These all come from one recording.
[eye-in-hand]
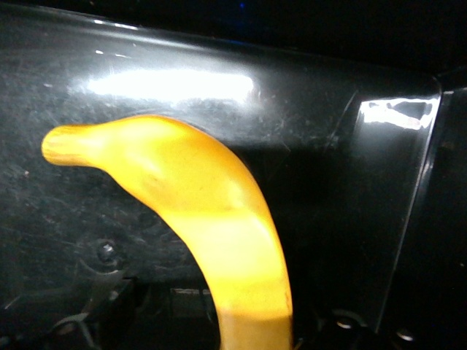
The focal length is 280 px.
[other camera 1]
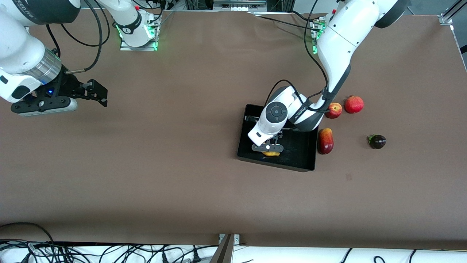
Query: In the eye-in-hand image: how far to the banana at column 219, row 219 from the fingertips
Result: 0.079 meters
